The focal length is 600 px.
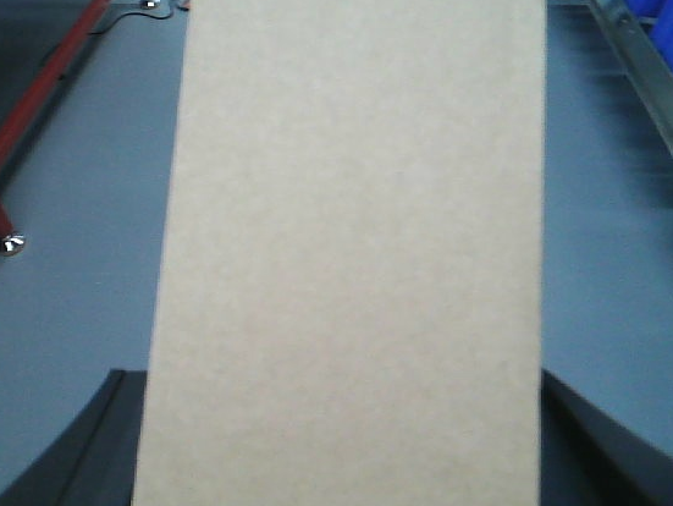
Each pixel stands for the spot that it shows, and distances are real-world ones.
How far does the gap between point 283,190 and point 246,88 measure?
0.59 inches

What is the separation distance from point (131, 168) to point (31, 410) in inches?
26.14

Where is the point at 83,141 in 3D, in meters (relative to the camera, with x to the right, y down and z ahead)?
(-0.649, -0.288, 1.534)

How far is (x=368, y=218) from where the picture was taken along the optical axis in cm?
8.0

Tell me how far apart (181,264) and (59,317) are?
1.16 meters

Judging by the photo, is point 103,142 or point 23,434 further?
point 103,142

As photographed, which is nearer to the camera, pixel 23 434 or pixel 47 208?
pixel 23 434

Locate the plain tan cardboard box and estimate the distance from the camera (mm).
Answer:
(353,251), 79 mm

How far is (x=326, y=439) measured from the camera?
0.252ft

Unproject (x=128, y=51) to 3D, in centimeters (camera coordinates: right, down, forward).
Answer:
(-66.9, -64.9, 192.6)

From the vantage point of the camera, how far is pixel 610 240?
1.39 meters

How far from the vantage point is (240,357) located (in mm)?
77

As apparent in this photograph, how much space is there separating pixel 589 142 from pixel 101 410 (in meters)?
1.76

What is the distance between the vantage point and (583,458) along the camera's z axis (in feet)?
0.29

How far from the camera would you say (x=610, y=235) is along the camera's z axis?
4.602 ft

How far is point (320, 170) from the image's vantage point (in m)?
0.08

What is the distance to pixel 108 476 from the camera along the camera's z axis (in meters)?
0.08
